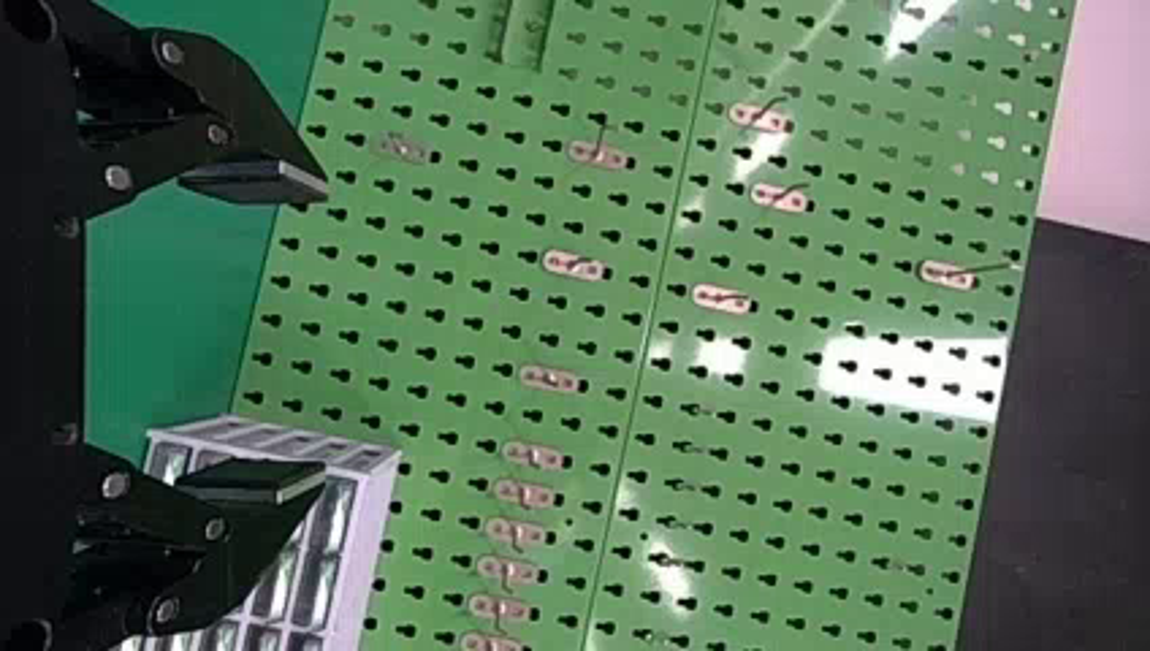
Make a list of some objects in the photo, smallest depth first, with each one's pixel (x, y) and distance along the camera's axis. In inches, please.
1. white drawer organizer: [315, 598], 22.9 in
2. green perforated pegboard: [673, 324], 31.1 in

